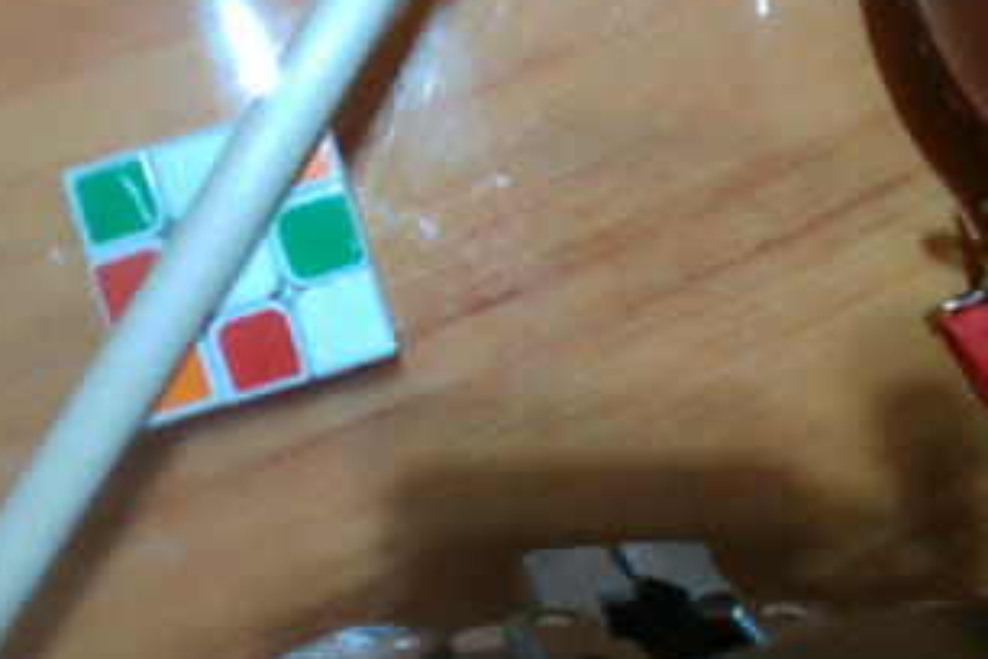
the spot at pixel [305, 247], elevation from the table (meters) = 0.056
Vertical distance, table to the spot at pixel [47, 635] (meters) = 0.000
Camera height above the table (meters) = 0.348
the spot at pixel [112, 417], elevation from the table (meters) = 0.068
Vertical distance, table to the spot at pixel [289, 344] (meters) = 0.055
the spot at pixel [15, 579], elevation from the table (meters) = 0.068
